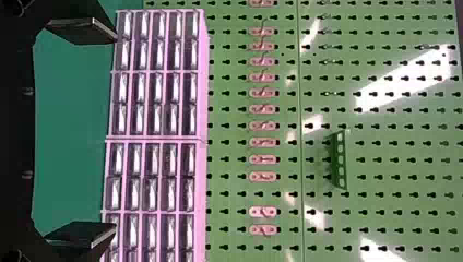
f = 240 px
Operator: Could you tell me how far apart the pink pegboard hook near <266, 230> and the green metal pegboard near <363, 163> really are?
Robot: 13.4in
